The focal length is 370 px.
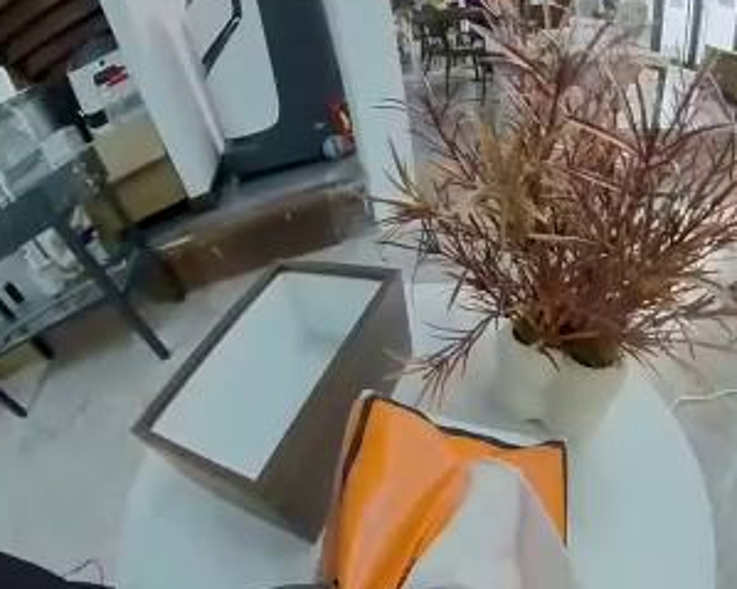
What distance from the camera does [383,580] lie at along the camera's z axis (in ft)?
0.254

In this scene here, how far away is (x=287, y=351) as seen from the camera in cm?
35.6

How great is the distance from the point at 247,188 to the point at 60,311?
1094mm

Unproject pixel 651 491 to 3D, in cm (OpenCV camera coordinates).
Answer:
(20.4, 12.5, 19.9)

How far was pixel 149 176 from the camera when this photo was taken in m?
1.704

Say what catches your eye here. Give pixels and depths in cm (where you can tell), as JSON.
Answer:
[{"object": "orange tissue pack", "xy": [425, 499]}, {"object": "pale vase", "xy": [568, 375], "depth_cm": 21.5}, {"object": "holder", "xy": [333, 417], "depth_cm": 23.3}]

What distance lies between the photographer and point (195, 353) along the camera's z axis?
0.911 feet

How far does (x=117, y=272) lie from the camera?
1.461 metres

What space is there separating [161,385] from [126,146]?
115.0 cm

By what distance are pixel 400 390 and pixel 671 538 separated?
24.1cm

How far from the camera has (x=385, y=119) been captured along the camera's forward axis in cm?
160.0

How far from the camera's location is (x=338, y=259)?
1774 mm

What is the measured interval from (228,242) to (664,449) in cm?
181.8

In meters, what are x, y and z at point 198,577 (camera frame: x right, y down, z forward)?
(-0.136, 0.211, 0.214)

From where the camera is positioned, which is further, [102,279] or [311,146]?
[311,146]

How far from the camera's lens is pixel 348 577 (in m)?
0.077

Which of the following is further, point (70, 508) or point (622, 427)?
point (70, 508)

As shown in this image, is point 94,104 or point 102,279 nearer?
point 102,279
